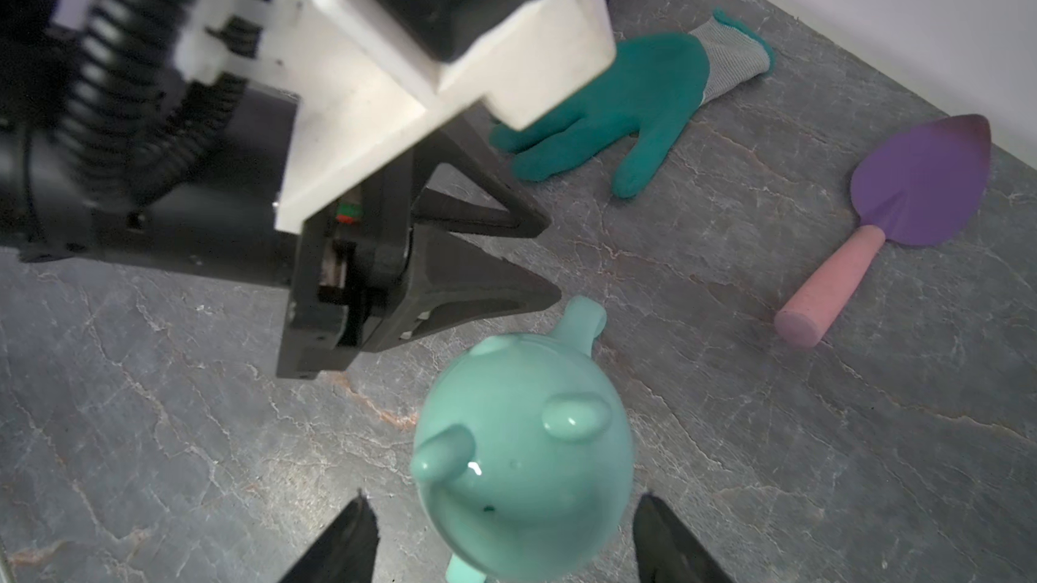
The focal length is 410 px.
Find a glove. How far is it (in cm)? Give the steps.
Location: (672, 72)
Opposite edges: (533, 181), (754, 34)
Size in the image = sqrt((754 - 533)^2 + (181 - 34)^2) = 265 px
Real size: about 21.1 cm
Depth = focal length * real size / size in the image = 410 * 21.1 / 265 = 32.6 cm
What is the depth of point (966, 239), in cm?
28.2
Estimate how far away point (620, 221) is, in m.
0.310
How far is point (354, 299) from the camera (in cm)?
12.1
